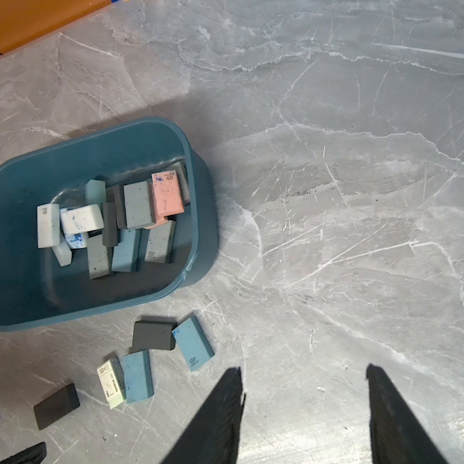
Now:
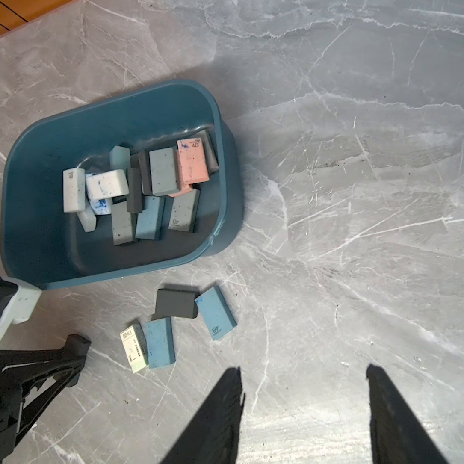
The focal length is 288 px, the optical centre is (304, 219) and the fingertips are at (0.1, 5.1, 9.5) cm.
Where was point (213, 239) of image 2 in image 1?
[187, 271]
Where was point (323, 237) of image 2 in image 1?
[297, 263]
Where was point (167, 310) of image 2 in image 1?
[144, 342]
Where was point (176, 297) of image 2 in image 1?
[153, 329]
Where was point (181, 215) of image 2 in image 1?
[156, 247]
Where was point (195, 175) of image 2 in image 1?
[170, 207]
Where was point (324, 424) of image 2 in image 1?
[302, 451]
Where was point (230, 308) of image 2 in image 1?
[207, 338]
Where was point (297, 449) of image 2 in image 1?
out of view
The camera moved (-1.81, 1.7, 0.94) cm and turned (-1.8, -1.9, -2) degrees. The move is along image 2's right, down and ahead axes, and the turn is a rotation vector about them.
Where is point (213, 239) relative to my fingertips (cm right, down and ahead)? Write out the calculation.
Same point in image 1: (187, 271)
Lens distortion: small, but non-square pixels can throw off triangulation
Depth ~ 23.9 cm
Right of the camera ~ -7.6 cm
Down from the camera ~ 1.5 cm
From the fingertips = (right, down, depth) - fingertips = (-7.6, 1.5, 23.9) - (0.1, 5.1, 9.5) = (-7.7, -3.6, 14.4) cm
If I closed now, would that point be between the fingertips? no
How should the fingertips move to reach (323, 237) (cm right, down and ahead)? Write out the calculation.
Same point in image 1: (297, 263)
Lens distortion: small
Corrected for the turn = (297, 263) rotated by (1.8, 1.9, 2) degrees = (305, 254)
Parallax in x = 305 - 323 = -18 px
Pixels from centre = 305 - 304 = 1 px
Depth = (focal length * move right - pixels from centre * move ahead) / parallax = (288 * (-1.81) - 1 * 0.94) / (-18) = (-521.28 - 0.94) / (-18) = -522.22 / (-18) = 29.0 cm
Right of the camera ~ 1.9 cm
Down from the camera ~ 1.6 cm
From the fingertips = (right, down, depth) - fingertips = (1.9, 1.6, 29.0) - (0.1, 5.1, 9.5) = (1.8, -3.5, 19.5) cm
If I closed now, would that point be between the fingertips? no
